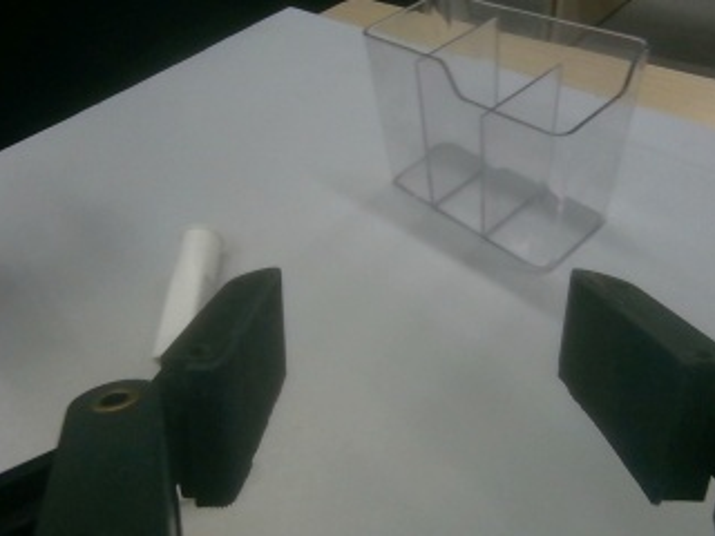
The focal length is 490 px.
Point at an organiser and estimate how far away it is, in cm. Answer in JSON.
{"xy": [506, 83], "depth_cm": 27.7}
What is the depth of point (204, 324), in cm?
7.6
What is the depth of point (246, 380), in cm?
7.5
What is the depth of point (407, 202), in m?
0.316
